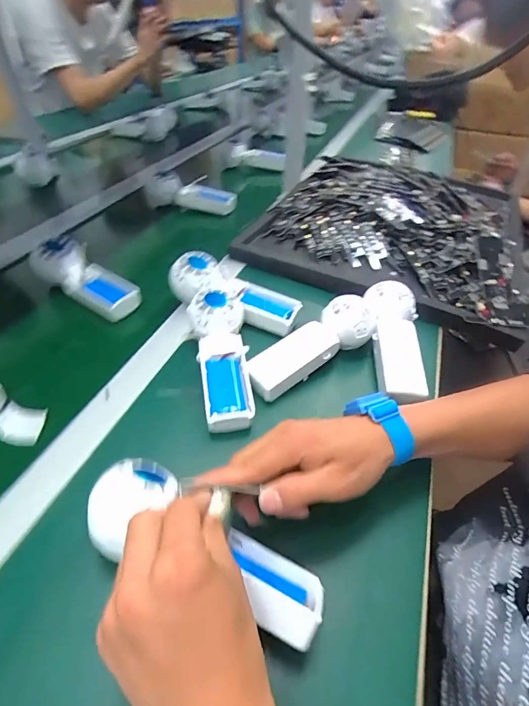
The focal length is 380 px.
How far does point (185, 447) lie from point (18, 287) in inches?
16.57

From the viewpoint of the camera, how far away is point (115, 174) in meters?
1.181

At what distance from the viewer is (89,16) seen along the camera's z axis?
1.423 meters

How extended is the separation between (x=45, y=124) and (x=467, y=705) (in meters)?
1.726

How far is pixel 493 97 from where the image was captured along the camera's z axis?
144.8cm

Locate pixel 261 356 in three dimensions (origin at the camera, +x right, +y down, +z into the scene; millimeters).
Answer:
(-3, 4, 416)

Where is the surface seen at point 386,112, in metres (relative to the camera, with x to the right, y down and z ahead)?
(0.428, -0.845, 1.340)

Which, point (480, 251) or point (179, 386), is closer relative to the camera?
point (179, 386)

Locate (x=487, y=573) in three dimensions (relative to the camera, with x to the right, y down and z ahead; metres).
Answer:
(0.178, 0.175, 0.303)

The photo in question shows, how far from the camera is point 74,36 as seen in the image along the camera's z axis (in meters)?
1.245

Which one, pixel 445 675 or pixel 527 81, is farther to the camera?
pixel 527 81

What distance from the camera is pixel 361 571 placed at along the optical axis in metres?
0.304

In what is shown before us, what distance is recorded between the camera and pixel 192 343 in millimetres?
408

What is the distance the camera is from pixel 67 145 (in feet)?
3.579

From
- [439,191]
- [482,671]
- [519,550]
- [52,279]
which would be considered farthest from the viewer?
[439,191]

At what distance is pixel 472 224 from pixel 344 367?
0.351 meters

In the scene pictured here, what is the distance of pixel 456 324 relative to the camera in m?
0.495

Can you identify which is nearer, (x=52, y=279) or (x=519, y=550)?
(x=519, y=550)

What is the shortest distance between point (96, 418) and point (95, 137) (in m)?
1.058

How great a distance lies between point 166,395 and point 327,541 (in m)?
0.212

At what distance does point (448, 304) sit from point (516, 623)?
1.213ft

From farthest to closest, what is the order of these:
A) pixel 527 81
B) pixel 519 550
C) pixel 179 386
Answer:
1. pixel 527 81
2. pixel 179 386
3. pixel 519 550

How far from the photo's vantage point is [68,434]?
14.34 inches
